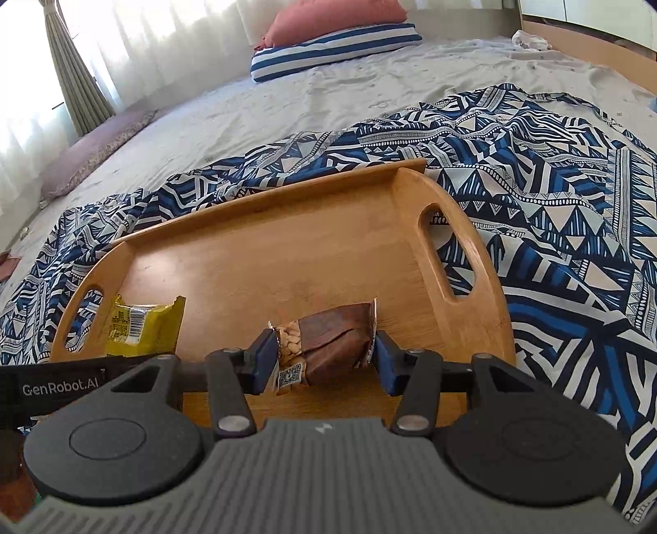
Measured from the camera, pixel (249,233) sits behind pixel (156,472) by 9.5in.
Measured from the camera, pixel (494,306) sits behind pixel (210,369) by 2.3in.
Measured from the camera, pixel (233,312) sits behind pixel (467,226) by 1.6in.
The distance from the camera to pixel (100,151) is 39.8in.
The estimated distance from pixel (156,472) to pixel (249,233) is 9.9in.
The segment joining pixel (467,226) and pixel (210,369) has a length of 6.4in.
The straight-line distance between pixel (100,151) and pixel (494,306) is 57.7in.
